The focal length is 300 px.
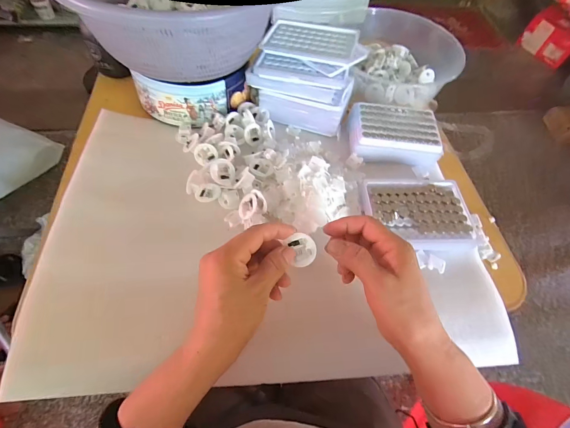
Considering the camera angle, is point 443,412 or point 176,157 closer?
point 443,412

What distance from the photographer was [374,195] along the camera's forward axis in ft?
1.278

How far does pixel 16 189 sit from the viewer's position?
47.04 inches

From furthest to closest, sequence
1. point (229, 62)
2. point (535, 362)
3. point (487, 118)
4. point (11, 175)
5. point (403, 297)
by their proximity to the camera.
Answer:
point (487, 118) → point (11, 175) → point (535, 362) → point (229, 62) → point (403, 297)

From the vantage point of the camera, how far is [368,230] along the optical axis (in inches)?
10.99

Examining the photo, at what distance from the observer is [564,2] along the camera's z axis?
1.869 meters

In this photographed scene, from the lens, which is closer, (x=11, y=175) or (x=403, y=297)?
(x=403, y=297)

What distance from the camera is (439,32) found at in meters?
0.546

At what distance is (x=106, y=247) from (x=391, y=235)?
0.315 m

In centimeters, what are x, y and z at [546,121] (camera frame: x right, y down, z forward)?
(141.0, -49.7, 162.0)

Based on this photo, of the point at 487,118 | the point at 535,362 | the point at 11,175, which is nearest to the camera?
the point at 535,362

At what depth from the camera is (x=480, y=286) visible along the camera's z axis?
0.363 meters

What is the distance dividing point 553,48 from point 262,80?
2.597m

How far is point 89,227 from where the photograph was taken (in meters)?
0.339

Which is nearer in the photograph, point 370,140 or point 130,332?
point 130,332

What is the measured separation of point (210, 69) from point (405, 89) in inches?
13.65

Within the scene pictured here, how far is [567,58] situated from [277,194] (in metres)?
2.653

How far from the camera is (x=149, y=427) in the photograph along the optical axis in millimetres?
214

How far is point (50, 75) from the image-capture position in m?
1.847

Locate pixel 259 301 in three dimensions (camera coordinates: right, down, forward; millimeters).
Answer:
(-21, 71, 245)

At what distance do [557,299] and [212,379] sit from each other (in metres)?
1.446

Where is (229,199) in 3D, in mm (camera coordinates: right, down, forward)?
(-73, -19, 396)

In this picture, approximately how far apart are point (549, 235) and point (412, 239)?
1.377 metres
